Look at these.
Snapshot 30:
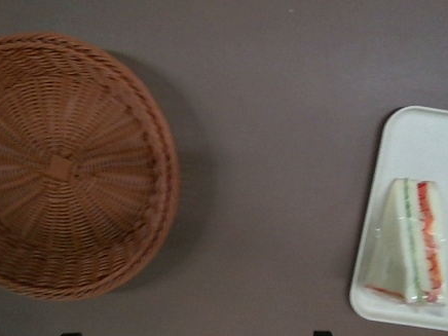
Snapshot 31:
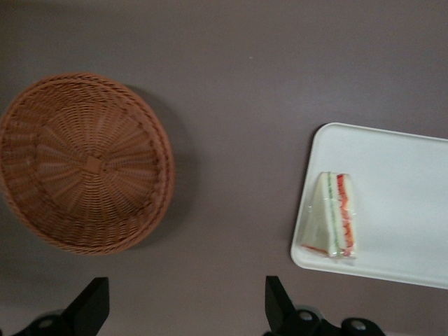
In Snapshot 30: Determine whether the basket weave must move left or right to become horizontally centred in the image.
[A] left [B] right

B

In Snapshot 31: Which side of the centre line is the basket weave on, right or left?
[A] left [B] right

A

